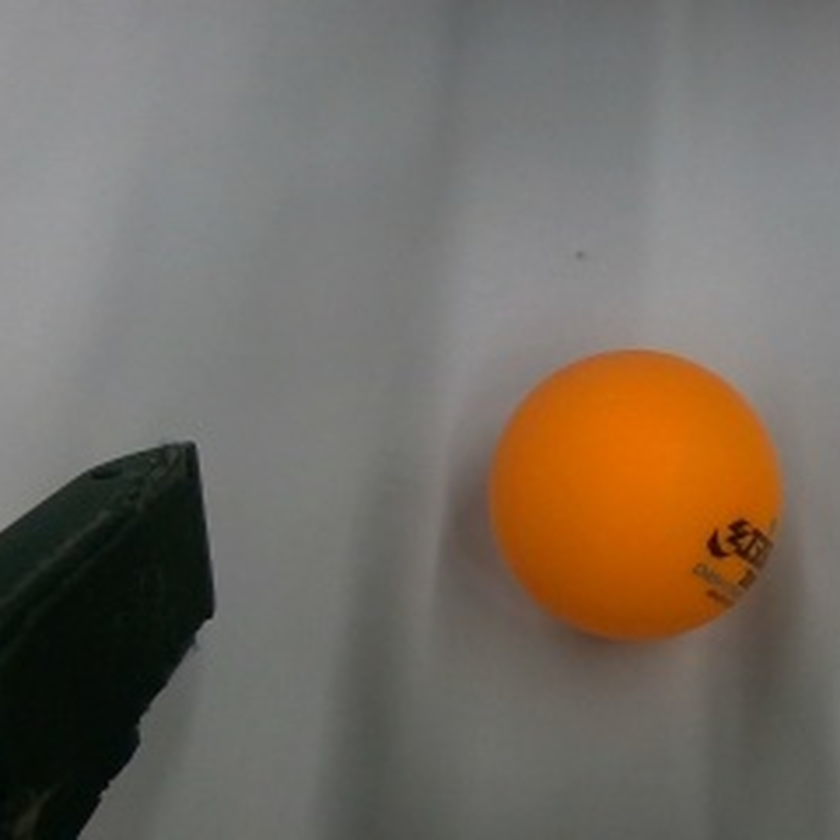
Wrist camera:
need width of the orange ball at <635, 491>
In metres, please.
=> 0.04 meters
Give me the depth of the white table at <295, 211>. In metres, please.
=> 0.15 meters
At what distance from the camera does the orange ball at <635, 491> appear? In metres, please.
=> 0.09 meters
